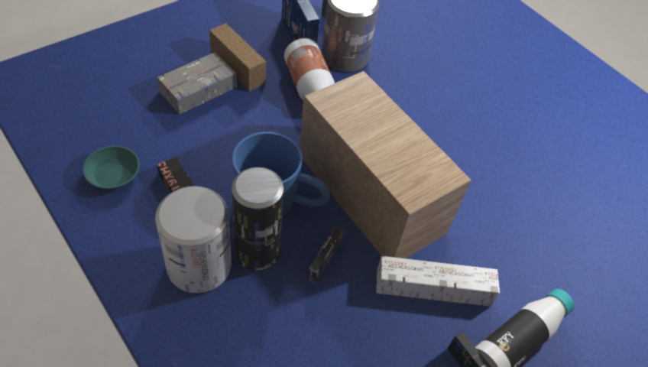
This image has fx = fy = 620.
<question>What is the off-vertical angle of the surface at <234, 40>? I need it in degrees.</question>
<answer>90</answer>
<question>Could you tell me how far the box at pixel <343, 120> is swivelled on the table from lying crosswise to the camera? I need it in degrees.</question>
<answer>55</answer>
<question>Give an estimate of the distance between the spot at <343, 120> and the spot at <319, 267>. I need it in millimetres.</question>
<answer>174</answer>
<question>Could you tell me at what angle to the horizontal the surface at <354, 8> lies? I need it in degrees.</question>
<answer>0</answer>
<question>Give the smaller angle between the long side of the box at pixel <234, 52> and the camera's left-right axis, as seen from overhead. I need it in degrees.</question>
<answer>50</answer>
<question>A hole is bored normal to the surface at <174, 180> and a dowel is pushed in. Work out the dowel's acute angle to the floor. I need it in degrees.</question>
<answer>90</answer>
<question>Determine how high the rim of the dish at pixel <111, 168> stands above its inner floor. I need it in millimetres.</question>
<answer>13</answer>
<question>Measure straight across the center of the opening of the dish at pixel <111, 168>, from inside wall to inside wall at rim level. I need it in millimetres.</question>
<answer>65</answer>
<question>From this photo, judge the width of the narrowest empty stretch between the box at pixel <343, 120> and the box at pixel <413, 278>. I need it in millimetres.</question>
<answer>6</answer>
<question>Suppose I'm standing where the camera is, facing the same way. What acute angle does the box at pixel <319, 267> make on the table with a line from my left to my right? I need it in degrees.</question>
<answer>63</answer>
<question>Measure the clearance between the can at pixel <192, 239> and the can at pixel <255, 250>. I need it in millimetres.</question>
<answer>6</answer>
